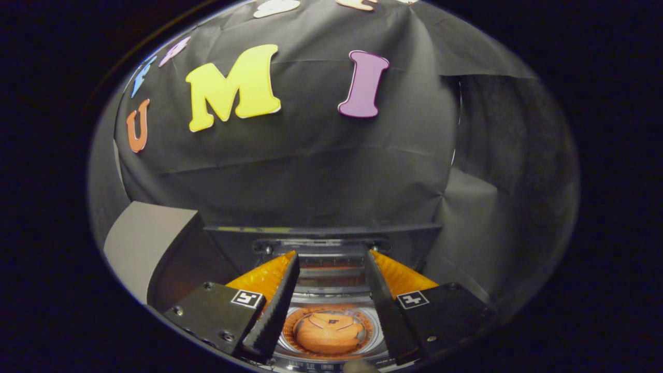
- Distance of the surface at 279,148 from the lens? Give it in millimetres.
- Looks like 529 millimetres.
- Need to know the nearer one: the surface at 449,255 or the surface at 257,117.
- The surface at 257,117.
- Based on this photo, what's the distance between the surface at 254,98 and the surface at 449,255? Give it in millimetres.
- It's about 961 millimetres.
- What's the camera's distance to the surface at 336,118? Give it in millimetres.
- Looks like 499 millimetres.
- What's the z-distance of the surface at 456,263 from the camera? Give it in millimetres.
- About 513 millimetres from the camera.
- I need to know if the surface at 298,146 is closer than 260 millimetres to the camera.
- nope
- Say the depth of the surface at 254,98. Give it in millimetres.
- Around 385 millimetres.
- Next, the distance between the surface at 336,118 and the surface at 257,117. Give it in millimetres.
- Just about 253 millimetres.
